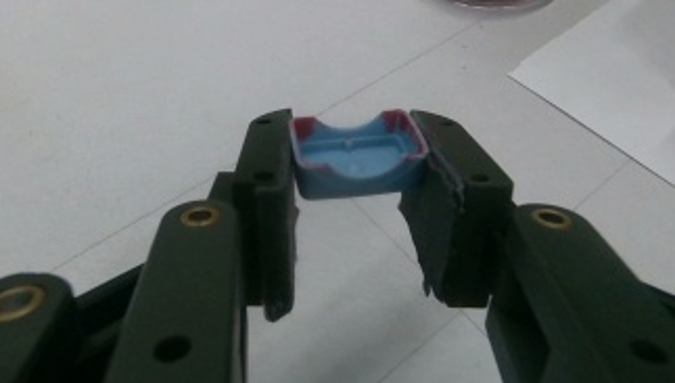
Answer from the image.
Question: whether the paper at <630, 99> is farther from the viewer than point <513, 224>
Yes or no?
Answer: yes

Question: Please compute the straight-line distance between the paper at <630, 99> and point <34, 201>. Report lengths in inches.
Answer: ~9.3 in

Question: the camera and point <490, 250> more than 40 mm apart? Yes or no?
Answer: yes

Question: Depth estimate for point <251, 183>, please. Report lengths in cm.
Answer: Around 7.8 cm.

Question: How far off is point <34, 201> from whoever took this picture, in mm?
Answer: Maybe 162 mm.

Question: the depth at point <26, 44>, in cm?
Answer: About 21.4 cm.

